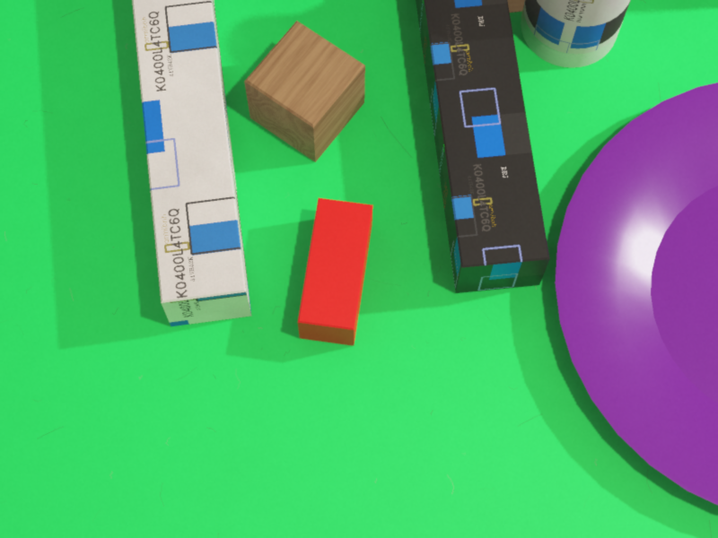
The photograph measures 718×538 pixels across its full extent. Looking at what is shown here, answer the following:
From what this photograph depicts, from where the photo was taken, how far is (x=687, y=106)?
2.283 ft

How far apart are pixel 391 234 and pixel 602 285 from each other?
109 mm

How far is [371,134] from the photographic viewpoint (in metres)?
0.71

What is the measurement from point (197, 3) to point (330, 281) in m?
0.16

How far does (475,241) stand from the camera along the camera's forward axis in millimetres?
645

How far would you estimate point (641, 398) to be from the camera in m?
0.65

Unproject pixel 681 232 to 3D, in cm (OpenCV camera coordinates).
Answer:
(16.5, -1.9, 68.5)

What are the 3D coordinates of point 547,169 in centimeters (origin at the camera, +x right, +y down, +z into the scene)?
(9.9, -5.2, 70.1)

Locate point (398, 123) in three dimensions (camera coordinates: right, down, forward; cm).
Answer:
(2.1, -7.7, 71.0)

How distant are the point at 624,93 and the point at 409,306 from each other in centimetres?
16.7

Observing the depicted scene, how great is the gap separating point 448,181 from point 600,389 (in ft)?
0.41

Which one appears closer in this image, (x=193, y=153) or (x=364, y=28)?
(x=193, y=153)

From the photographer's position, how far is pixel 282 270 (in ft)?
2.24

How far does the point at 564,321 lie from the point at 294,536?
0.17 meters

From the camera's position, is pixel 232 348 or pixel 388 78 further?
pixel 388 78

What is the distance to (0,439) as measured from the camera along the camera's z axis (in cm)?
65.1

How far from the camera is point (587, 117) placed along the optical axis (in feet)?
2.33

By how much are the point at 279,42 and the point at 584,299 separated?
199mm

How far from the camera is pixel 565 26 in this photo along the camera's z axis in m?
0.68

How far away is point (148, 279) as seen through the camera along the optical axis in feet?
2.23
